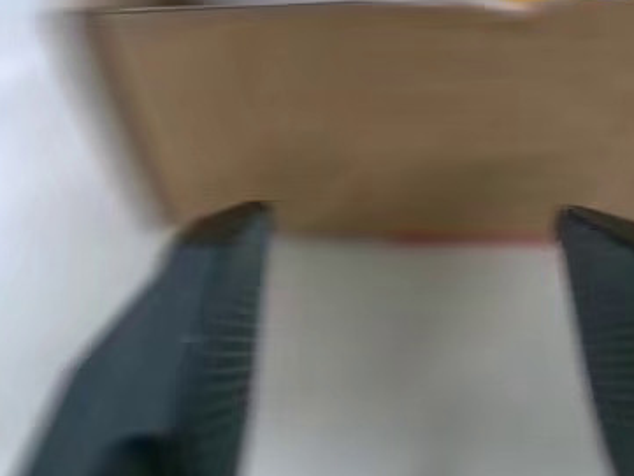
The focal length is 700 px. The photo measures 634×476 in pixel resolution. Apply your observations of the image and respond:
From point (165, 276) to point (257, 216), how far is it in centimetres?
2.0

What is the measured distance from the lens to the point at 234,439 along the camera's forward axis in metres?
0.08

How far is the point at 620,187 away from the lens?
0.390 ft

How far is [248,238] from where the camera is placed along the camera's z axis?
0.09 m

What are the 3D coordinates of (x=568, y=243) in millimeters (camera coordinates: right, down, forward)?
(35, 1, 95)

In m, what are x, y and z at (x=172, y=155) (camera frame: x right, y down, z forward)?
(-0.025, -0.015, 0.122)

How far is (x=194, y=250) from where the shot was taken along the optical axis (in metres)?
0.08

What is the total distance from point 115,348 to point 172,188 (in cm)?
6.3

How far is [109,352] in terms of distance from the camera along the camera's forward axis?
2.71 inches

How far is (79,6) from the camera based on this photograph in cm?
10.3

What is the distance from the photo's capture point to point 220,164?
0.12 metres

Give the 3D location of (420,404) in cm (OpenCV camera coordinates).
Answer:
(1.6, 2.6, 11.2)

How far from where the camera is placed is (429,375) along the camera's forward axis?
0.11m

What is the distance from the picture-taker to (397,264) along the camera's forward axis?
119 millimetres
